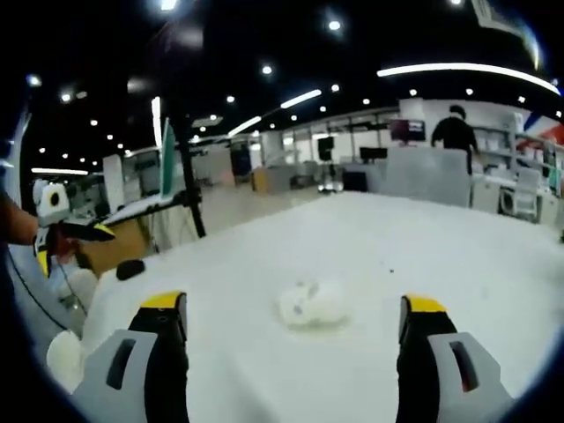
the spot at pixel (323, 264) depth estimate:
36.1 cm
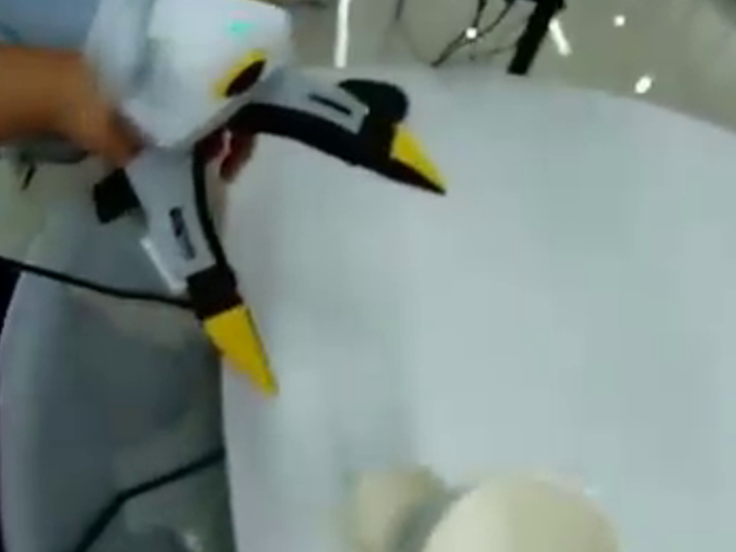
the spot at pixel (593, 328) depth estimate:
39.1 cm
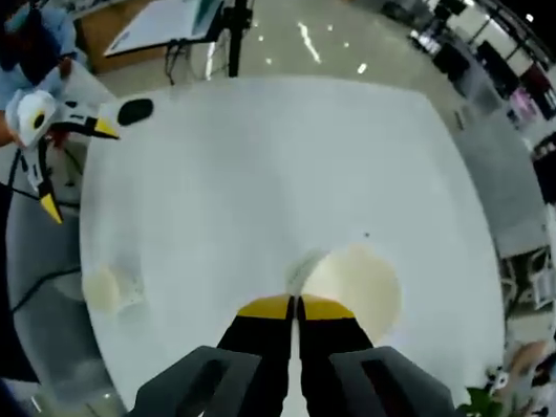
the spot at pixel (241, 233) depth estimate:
39.8 cm
